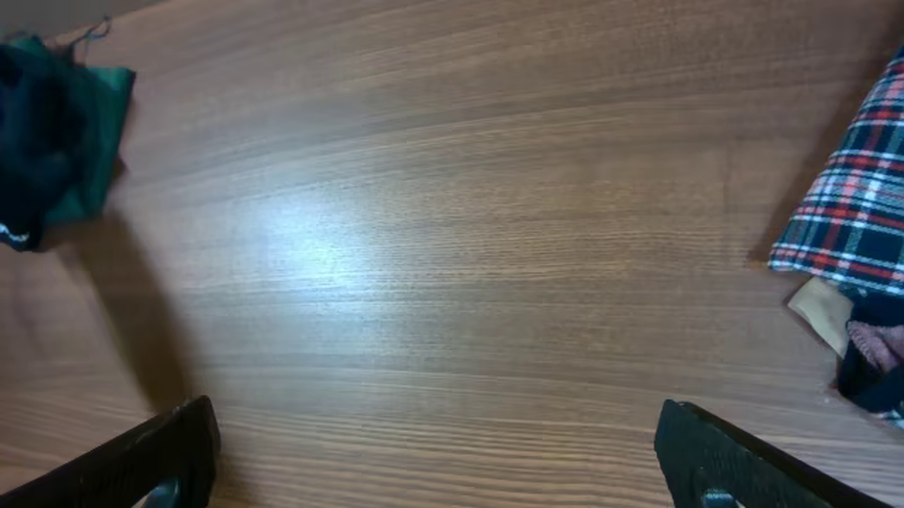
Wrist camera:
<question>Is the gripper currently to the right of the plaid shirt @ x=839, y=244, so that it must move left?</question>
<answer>no</answer>
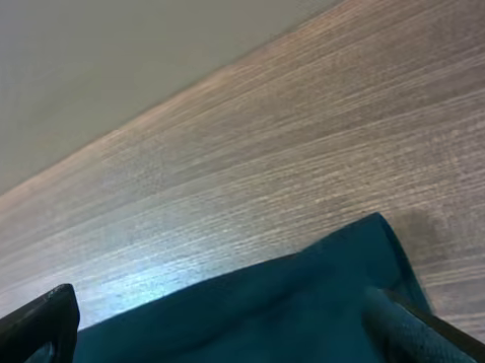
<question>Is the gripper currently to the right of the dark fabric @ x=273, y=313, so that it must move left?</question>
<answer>no</answer>
